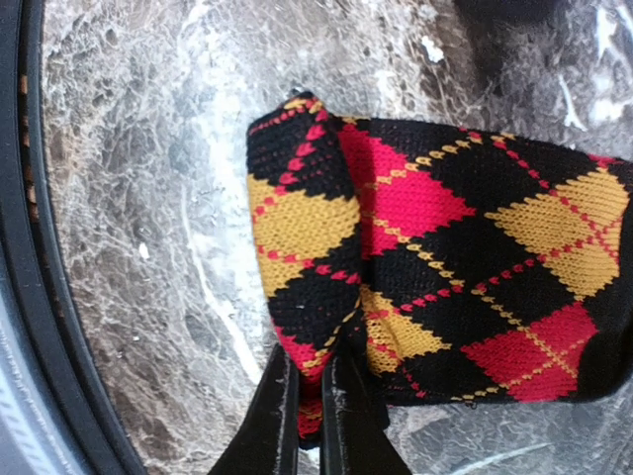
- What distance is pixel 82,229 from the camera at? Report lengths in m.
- approx. 0.103 m
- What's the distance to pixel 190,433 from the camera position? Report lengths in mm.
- approx. 114 mm
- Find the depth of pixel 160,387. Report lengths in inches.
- approx. 4.4 in
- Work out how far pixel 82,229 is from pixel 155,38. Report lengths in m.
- approx. 0.070 m
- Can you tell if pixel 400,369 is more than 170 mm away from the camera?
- no
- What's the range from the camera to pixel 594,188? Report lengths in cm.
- approx. 6.5 cm
